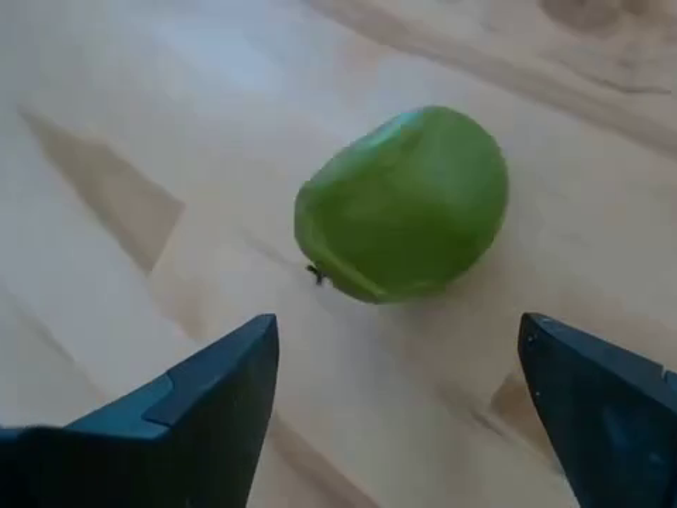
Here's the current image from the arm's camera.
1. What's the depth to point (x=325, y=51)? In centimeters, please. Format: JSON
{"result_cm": 15.1}
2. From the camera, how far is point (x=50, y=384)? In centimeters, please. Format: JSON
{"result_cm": 19.3}
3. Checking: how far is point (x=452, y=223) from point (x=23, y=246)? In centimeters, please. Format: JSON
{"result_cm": 19.6}
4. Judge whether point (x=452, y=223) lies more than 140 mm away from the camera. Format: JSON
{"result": false}
